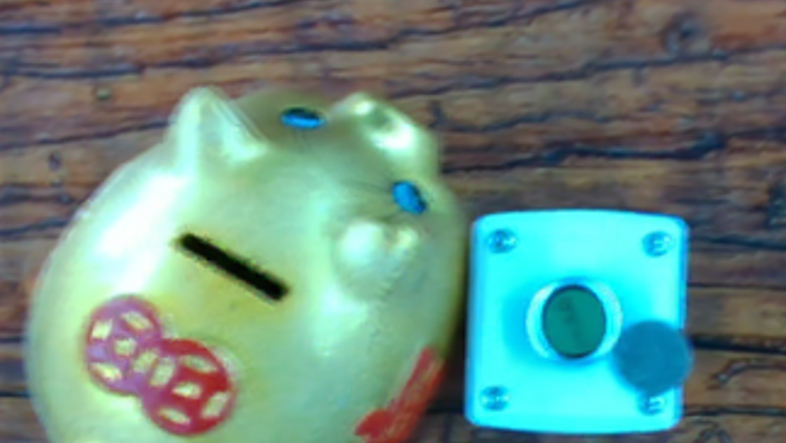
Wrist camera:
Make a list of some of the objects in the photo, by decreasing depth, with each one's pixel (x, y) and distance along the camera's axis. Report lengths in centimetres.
- gray round disc: [653, 359]; 36.5 cm
- white push button box: [556, 293]; 35.8 cm

